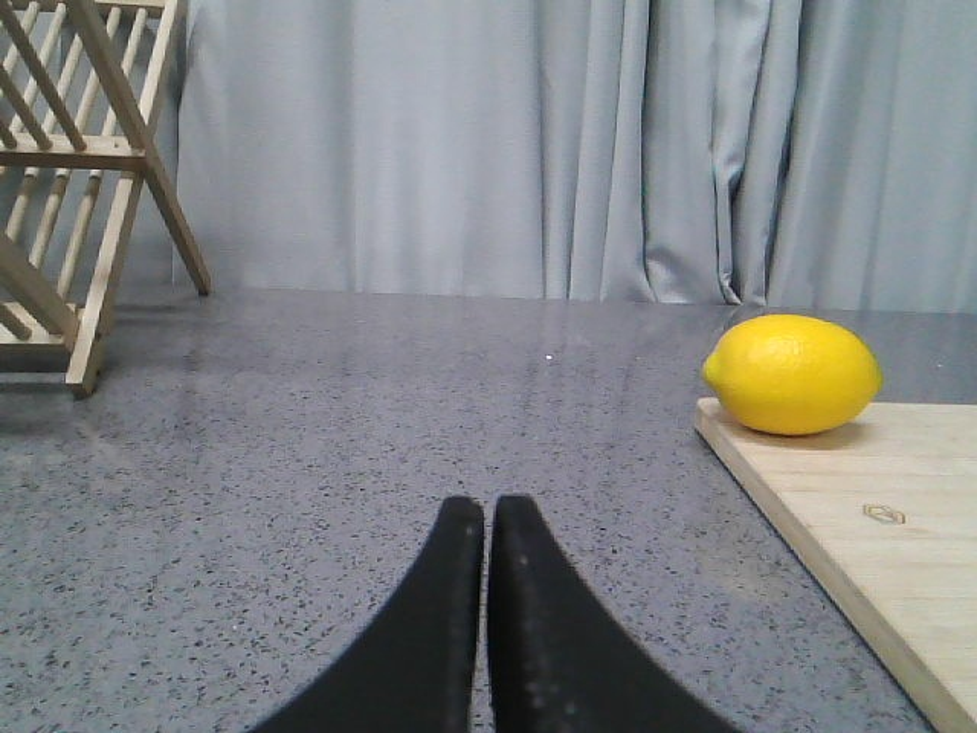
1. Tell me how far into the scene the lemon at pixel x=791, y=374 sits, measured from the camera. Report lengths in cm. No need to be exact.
38
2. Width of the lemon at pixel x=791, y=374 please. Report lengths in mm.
63
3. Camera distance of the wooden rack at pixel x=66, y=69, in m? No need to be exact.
0.61
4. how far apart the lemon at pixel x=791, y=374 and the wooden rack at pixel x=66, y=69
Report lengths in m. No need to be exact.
0.59
